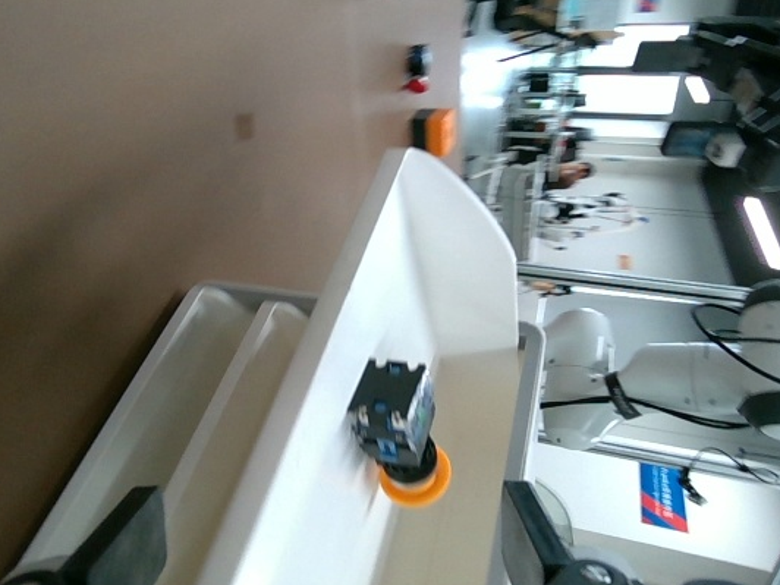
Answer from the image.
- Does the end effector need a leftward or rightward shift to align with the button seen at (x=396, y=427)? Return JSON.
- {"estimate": "right"}
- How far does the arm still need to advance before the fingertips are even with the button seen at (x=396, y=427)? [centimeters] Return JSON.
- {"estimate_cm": 8.9}
